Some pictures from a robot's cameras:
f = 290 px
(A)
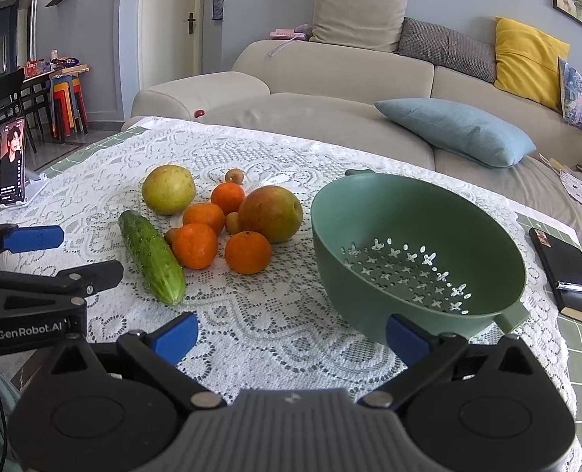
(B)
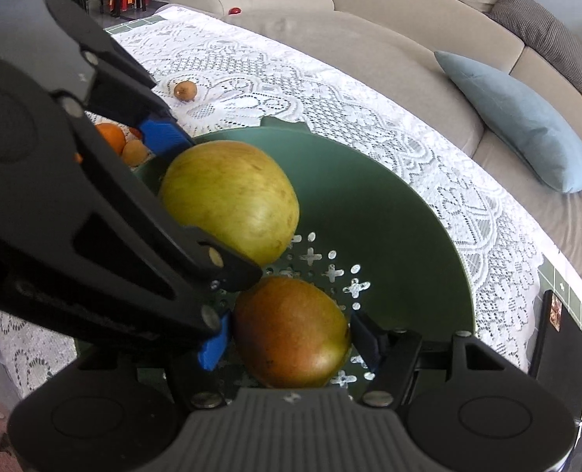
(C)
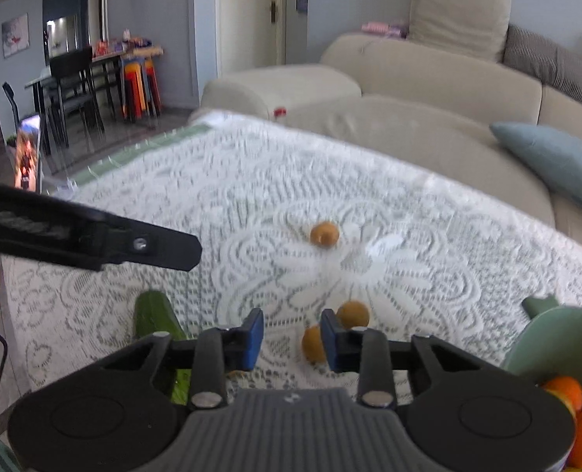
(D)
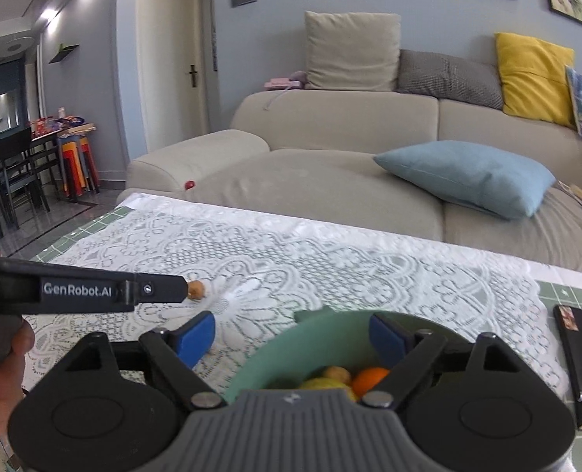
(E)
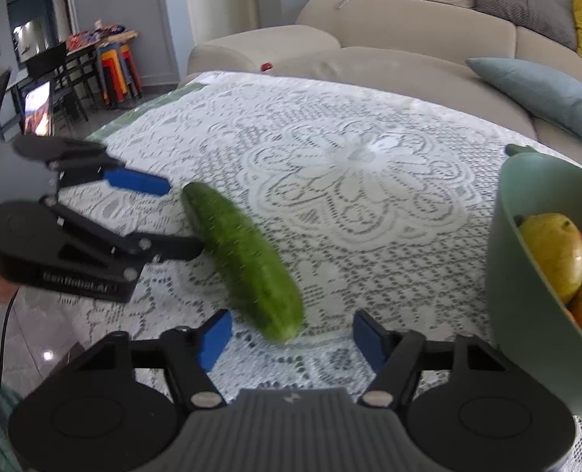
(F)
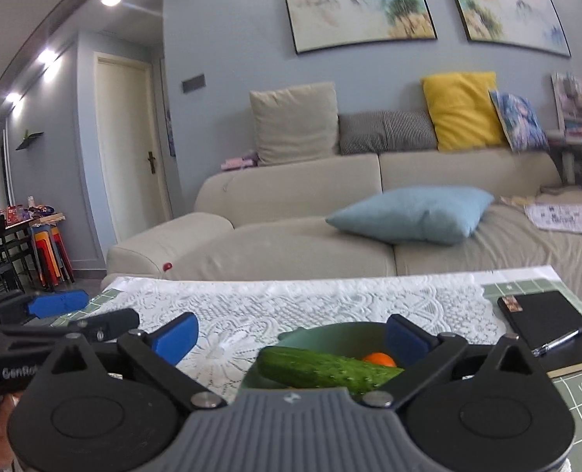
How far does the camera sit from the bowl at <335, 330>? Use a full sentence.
In camera coordinates, the bowl at <335, 330> has a depth of 12.4 inches.
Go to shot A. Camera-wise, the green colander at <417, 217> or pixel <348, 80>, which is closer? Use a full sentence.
Of the green colander at <417, 217> and pixel <348, 80>, the one in front from the camera's view is the green colander at <417, 217>.
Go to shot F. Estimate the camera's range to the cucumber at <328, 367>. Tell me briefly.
The depth of the cucumber at <328, 367> is 8.6 inches.
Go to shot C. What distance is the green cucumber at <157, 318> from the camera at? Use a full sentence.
The camera sees the green cucumber at <157, 318> at a depth of 6.9 inches.
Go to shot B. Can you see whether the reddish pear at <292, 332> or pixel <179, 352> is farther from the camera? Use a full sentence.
Comparing the reddish pear at <292, 332> with pixel <179, 352>, the object at greater depth is the reddish pear at <292, 332>.
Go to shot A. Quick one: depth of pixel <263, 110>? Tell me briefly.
The distance from the camera to pixel <263, 110> is 33.0 inches.
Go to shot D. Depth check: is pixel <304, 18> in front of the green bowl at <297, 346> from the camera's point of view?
no
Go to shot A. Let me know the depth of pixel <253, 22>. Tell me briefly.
The distance between the lens and pixel <253, 22> is 53.7 inches.
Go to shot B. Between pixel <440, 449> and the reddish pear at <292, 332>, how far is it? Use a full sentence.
The straight-line distance between the reddish pear at <292, 332> and pixel <440, 449> is 3.2 inches.
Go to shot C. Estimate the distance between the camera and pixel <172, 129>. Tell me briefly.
The scene depth at pixel <172, 129> is 80.6 inches.
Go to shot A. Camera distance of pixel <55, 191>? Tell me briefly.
Pixel <55, 191> is at a depth of 16.2 inches.
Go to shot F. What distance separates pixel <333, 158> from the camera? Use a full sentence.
From where the picture was taken, pixel <333, 158> is about 54.5 inches away.
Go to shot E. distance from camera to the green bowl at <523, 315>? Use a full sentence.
The distance from the camera to the green bowl at <523, 315> comes out to 3.8 inches.
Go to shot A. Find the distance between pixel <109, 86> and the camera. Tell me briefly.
The range from the camera to pixel <109, 86> is 75.8 inches.
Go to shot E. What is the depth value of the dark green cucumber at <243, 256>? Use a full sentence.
The camera sees the dark green cucumber at <243, 256> at a depth of 6.0 inches.
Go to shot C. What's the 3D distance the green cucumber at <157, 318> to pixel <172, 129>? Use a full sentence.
Measured in 3D, the distance from the green cucumber at <157, 318> to pixel <172, 129> is 88.0 inches.
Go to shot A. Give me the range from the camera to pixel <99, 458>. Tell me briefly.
Along the camera's viewing axis, pixel <99, 458> is 1.2 inches out.
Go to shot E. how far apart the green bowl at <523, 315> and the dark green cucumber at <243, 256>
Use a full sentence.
The distance from the green bowl at <523, 315> to the dark green cucumber at <243, 256> is 5.6 inches.
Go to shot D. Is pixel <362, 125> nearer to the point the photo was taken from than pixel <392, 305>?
no
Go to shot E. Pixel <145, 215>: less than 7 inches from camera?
no
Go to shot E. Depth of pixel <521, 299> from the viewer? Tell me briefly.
From the lens, pixel <521, 299> is about 3.8 inches away.
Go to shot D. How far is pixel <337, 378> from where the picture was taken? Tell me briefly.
Looking through the camera, pixel <337, 378> is about 8.6 inches away.
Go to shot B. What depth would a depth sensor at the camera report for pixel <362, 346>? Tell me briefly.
In camera coordinates, pixel <362, 346> has a depth of 4.4 inches.
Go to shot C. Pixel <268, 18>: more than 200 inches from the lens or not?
no
